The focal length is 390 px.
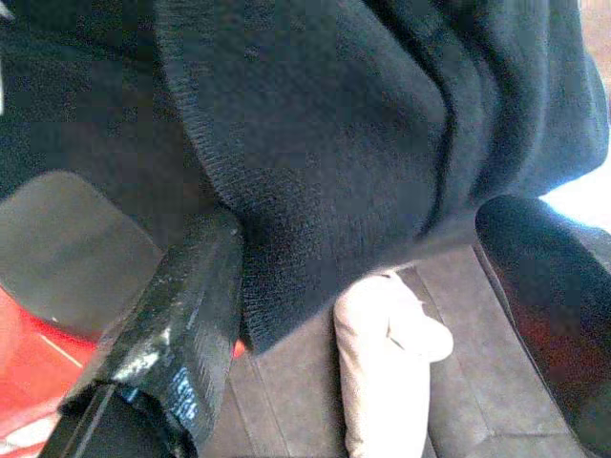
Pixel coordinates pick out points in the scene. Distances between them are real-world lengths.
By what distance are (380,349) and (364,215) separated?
1.957 feet

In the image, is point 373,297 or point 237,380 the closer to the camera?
point 237,380

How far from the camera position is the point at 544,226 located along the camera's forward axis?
3.11 inches

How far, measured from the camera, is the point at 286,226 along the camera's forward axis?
0.301 feet

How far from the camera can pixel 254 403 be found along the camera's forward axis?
56.3 cm

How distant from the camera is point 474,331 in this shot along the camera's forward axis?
740 mm

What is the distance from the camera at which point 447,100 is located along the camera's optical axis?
0.098m

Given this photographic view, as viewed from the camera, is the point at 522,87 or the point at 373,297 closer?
the point at 522,87

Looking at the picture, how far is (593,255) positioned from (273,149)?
6.6cm

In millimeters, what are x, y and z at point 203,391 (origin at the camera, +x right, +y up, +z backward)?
(-16, -27, -63)

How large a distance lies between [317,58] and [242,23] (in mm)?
18

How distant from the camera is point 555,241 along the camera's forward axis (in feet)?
0.247

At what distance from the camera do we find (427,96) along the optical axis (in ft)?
0.312

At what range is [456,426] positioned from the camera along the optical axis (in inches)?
27.55

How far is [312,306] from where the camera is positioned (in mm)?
100

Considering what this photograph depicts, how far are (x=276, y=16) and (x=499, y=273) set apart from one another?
0.260 ft

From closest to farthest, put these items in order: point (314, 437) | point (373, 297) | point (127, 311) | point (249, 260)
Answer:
point (127, 311), point (249, 260), point (314, 437), point (373, 297)

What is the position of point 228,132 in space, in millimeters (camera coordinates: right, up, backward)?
(-17, 21, -85)

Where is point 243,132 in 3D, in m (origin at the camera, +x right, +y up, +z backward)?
(-0.014, 0.021, -0.086)

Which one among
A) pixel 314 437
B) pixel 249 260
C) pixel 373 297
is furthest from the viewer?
pixel 373 297

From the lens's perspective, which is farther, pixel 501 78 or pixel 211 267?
pixel 501 78

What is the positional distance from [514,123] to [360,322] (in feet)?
1.965

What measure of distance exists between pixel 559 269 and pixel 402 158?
4.4cm
